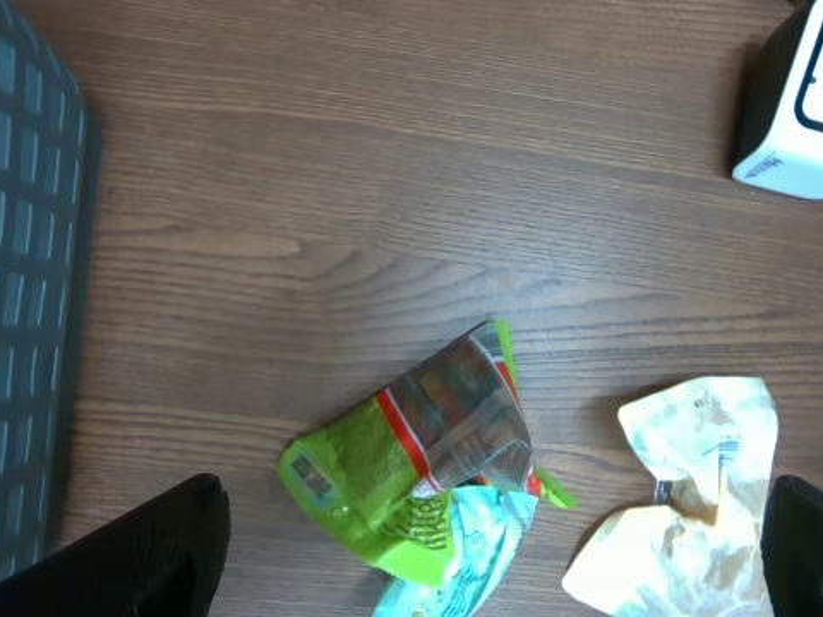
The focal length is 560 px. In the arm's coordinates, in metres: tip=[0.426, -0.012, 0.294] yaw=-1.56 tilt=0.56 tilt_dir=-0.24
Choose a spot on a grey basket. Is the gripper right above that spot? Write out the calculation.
Grey basket: pixel (18, 134)
Spot straight below the gripper: (419, 397)
Gap right in the image ≈ -0.205 m
Gap up in the image ≈ 0.133 m
Image right, in the arm's axes = (cos(yaw), sin(yaw)) = (cos(-1.56), sin(-1.56)) = (0.011, -1.000)
Image up, in the arm's axes = (-sin(yaw), cos(yaw)) = (1.000, 0.011)
Move = gap right * image right + gap up * image up = -0.205 * (0.011, -1.000) + 0.133 * (1.000, 0.011) = (0.131, 0.206) m
Goal = tip + move = (0.426, -0.012) + (0.131, 0.206) = (0.557, 0.194) m
Distance to move = sqrt(0.131^2 + 0.206^2) = 0.244 m
Lined up (within 0.02 m)? 0.244 >= 0.02, so no
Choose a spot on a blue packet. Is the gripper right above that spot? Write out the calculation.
Blue packet: pixel (491, 513)
Spot straight below the gripper: (419, 397)
Gap right in the image ≈ 0.045 m
Gap up in the image ≈ -0.069 m
Image right, in the arm's axes = (cos(yaw), sin(yaw)) = (cos(-1.56), sin(-1.56)) = (0.011, -1.000)
Image up, in the arm's axes = (-sin(yaw), cos(yaw)) = (1.000, 0.011)
Move = gap right * image right + gap up * image up = 0.045 * (0.011, -1.000) + (-0.069) * (1.000, 0.011) = (-0.069, -0.046) m
Goal = tip + move = (0.426, -0.012) + (-0.069, -0.046) = (0.357, -0.058) m
Distance to move = sqrt((-0.069)^2 + (-0.046)^2) = 0.083 m
Lined up (within 0.02 m)? 0.083 >= 0.02, so no
